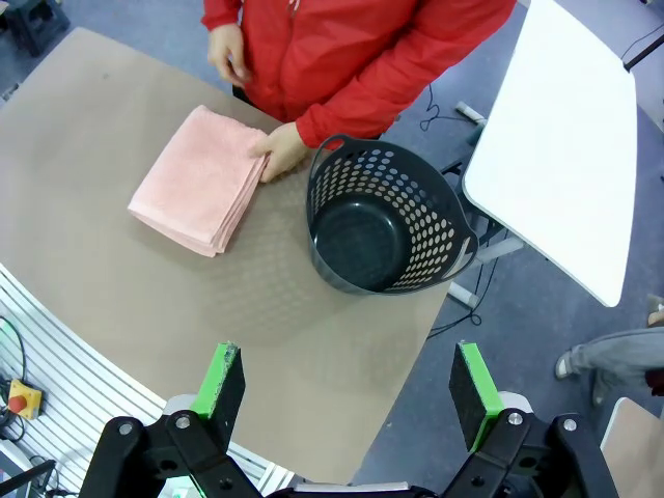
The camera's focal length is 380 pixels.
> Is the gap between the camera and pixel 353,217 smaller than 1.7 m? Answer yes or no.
yes
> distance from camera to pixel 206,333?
About 0.655 m.
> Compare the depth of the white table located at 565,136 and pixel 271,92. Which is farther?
It's the white table located at 565,136.
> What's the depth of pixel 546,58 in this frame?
Its depth is about 1.025 m.
